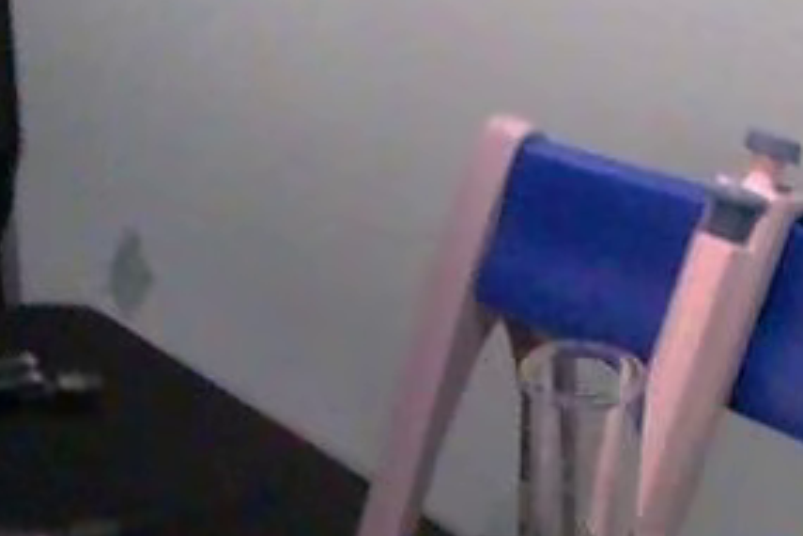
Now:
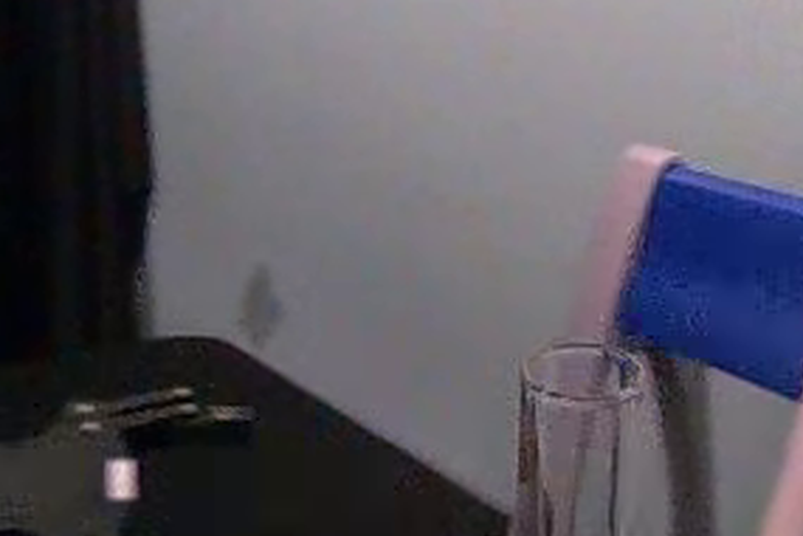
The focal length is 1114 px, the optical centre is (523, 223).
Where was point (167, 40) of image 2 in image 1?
out of view
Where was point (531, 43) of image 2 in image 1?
[404, 10]
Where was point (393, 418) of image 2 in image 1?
[261, 389]
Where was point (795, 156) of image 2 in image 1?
[660, 131]
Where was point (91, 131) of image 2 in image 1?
out of view
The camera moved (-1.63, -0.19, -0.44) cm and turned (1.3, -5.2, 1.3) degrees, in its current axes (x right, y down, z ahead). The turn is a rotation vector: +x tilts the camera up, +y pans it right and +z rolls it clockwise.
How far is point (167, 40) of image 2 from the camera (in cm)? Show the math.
In image 1: out of view, so can't triangulate
Depth ≈ 97.0 cm
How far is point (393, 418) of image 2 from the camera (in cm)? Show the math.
In image 1: (261, 389)
Lens distortion: small
Without the rotation = (261, 389) rotated by (-1.3, 5.2, -1.3) degrees = (369, 417)
Parallax in x = 369 − 393 = -24 px
Pixels from centre = 369 − 523 = -154 px
Depth = (focal length × move right − pixels from centre × move ahead) ÷ parallax = (1114 × (-1.63) − (-154) × (-0.44)) ÷ (-24) = (-1815.82 − 67.76) ÷ (-24) = -1883.58 ÷ (-24) = 78.5 cm
